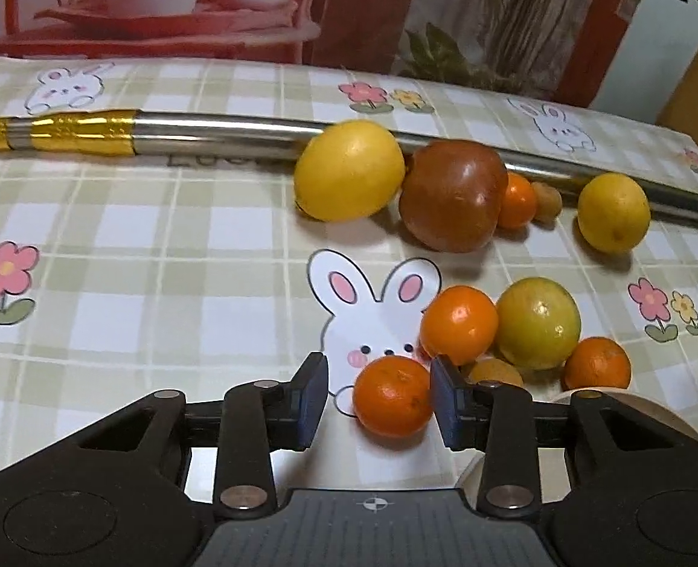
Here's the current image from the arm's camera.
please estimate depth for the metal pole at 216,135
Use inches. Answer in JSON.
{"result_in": 9.9}

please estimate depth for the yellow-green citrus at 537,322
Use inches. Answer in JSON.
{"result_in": 7.7}

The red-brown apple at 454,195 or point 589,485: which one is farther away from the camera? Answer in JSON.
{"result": "red-brown apple at 454,195"}

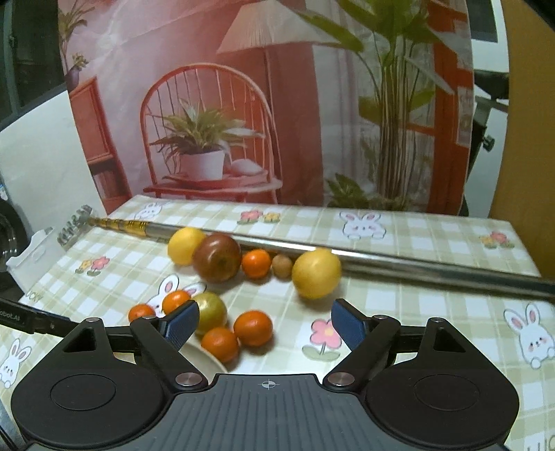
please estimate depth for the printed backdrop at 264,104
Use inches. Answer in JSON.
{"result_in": 21.9}

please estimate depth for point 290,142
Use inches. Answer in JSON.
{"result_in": 23.8}

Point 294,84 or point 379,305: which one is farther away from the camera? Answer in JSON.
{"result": "point 294,84"}

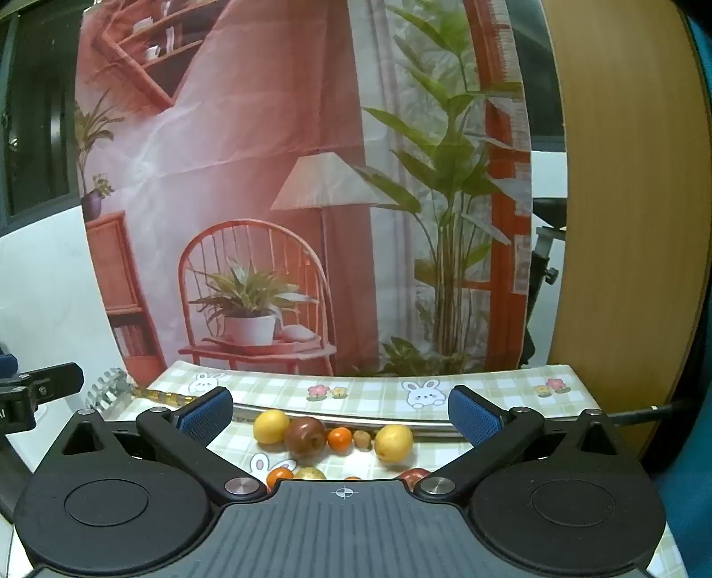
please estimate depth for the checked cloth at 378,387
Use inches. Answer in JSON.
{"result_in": 24.6}

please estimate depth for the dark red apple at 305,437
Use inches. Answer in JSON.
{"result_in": 17.8}

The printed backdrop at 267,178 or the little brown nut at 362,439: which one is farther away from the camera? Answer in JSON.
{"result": "printed backdrop"}

